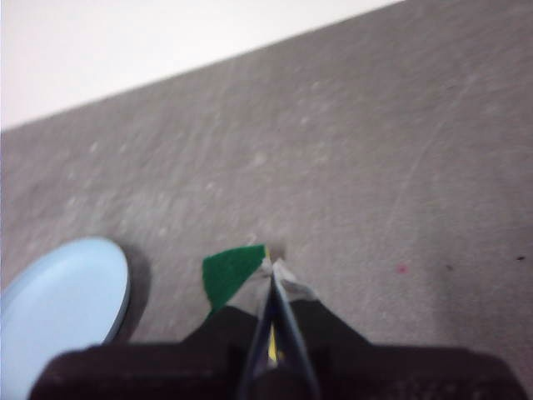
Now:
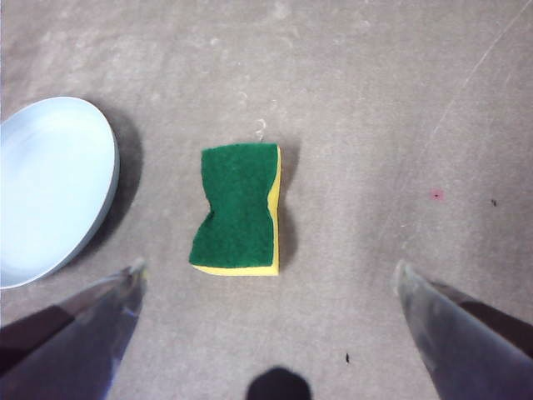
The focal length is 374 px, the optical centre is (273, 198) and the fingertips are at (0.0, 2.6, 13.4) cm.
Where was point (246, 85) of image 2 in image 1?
[237, 211]
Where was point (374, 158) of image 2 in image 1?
[346, 249]
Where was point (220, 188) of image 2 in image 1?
[219, 287]
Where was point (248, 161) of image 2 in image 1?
[241, 260]
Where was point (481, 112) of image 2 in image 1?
[422, 204]
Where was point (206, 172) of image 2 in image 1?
[207, 275]
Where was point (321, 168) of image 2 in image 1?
[304, 263]
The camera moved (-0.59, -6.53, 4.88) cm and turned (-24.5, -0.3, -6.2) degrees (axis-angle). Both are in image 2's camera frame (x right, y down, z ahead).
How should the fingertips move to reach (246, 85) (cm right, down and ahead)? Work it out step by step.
Match in image 1: (237, 211)
Lens distortion: small
With the camera's turn undone = (237, 211) rotated by (24.5, 0.3, 6.2) degrees = (244, 39)
Parallax in y = 39 − 85 = -46 px
Pixels from centre = 39 − 198 = -159 px
Depth = (focal length × move down − pixels from centre × move ahead) ÷ parallax = (374 × (-6.53) − (-159) × 4.88) ÷ (-46) = (-2442.22 − (-775.92)) ÷ (-46) = -1666.3 ÷ (-46) = 36.2 cm
Right of the camera = (x − centre x) × depth ÷ focal length = (246 − 273) × 36.2 ÷ 374 = -2.6 cm
Down from the camera = (y − centre y) × depth ÷ focal length = (85 − 198) × 36.2 ÷ 374 = -10.9 cm
From the fingertips = (right, down, depth) − fingertips = (-2.6, -10.9, 36.2) − (0.0, 2.6, 13.4) = (-2.6, -13.5, 22.8) cm
Between the fingers? no
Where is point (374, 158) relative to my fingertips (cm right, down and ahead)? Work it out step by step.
Match in image 1: (346, 249)
Lens distortion: small
With the camera's turn undone = (346, 249) rotated by (24.5, 0.3, 6.2) degrees = (353, 94)
Parallax in y = 94 − 158 = -64 px
Pixels from centre = 94 − 198 = -104 px
Depth = (focal length × move down − pixels from centre × move ahead) ÷ parallax = (374 × (-6.53) − (-104) × 4.88) ÷ (-64) = (-2442.22 − (-507.52)) ÷ (-64) = -1934.7 ÷ (-64) = 30.2 cm
Right of the camera = (x − centre x) × depth ÷ focal length = (374 − 273) × 30.2 ÷ 374 = 8.2 cm
Down from the camera = (y − centre y) × depth ÷ focal length = (158 − 198) × 30.2 ÷ 374 = -3.2 cm
From the fingertips = (right, down, depth) − fingertips = (8.2, -3.2, 30.2) − (0.0, 2.6, 13.4) = (8.2, -5.8, 16.8) cm
Between the fingers? no
